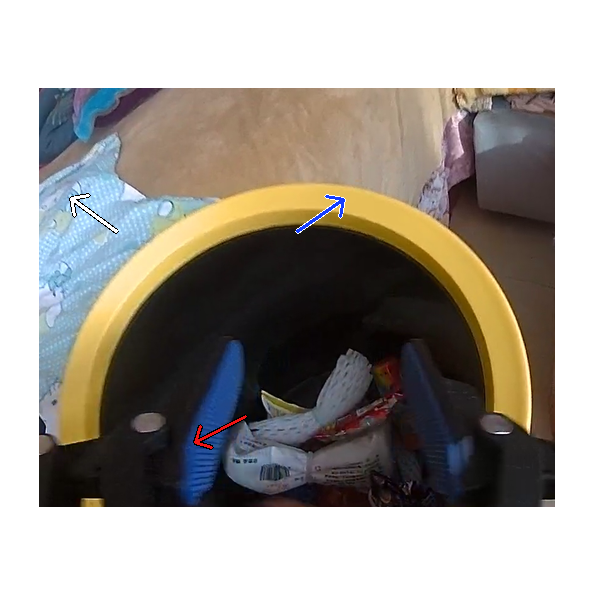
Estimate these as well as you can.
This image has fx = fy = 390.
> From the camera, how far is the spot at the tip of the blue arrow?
24.1 centimetres.
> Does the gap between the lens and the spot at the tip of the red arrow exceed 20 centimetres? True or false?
False
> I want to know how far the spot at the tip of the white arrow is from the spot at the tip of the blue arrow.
It's about 44.5 centimetres.
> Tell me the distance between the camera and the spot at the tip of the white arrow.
Its depth is about 48.6 centimetres.
